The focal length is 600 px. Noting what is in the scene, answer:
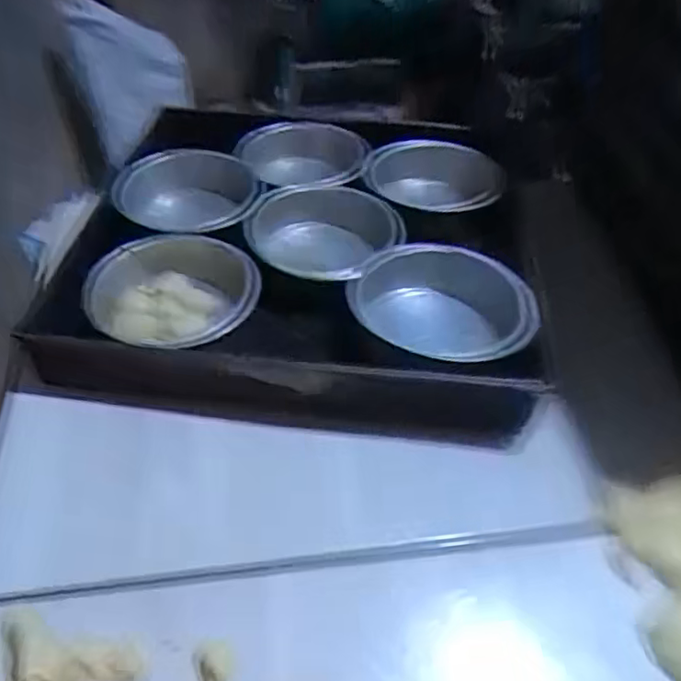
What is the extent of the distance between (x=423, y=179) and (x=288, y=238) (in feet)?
0.69

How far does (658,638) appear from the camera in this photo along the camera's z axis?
1.334 ft

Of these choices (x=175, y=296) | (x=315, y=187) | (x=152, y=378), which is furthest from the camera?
(x=315, y=187)

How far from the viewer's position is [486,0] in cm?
223.9

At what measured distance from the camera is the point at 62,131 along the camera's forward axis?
201.2 centimetres

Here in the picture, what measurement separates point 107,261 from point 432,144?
0.43 meters

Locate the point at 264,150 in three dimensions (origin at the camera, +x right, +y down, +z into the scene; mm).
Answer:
(-106, -263, 838)

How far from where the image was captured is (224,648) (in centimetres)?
38.2

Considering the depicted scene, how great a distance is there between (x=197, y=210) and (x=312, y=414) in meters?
0.36

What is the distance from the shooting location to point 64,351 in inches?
20.54

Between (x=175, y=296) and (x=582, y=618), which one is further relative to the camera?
(x=175, y=296)

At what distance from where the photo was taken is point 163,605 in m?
0.41

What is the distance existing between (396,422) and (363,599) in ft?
0.55

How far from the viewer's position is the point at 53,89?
1.90 meters

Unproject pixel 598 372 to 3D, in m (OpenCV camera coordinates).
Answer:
(0.231, 0.029, 0.554)

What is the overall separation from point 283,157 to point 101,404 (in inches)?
18.34

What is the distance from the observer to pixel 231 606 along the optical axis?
408mm

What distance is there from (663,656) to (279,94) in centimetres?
240.1

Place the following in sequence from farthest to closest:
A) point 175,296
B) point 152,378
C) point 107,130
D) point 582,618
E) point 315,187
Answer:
point 107,130 → point 315,187 → point 175,296 → point 152,378 → point 582,618

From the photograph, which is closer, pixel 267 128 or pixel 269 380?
pixel 269 380

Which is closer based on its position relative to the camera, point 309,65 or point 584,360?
point 584,360

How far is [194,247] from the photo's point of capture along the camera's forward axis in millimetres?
626

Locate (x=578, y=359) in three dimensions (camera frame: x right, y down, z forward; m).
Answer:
(0.212, 0.018, 0.552)
